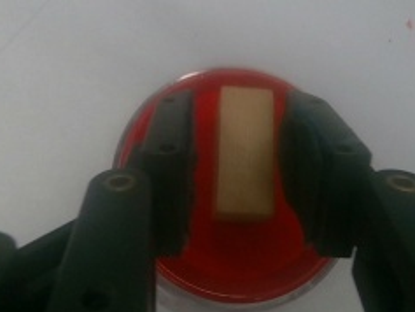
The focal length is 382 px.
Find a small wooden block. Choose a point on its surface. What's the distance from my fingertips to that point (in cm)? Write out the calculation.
Where the fingertips would meet: at (237, 133), depth ≈ 11.2 cm
Small wooden block: at (245, 153), depth ≈ 9.3 cm
Ahead = object depth - fingertip depth = 9.3 - 11.2 = -1.9 cm
Right of the fingertips ≈ 0.1 cm
Down from the fingertips ≈ 0.4 cm
Distance = √(ahead² + right² + down²) = √((-1.9)² + 0.1² + 0.4²) = 1.9 cm
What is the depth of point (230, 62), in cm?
15.4
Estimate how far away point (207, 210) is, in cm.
10.8
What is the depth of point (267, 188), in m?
0.091
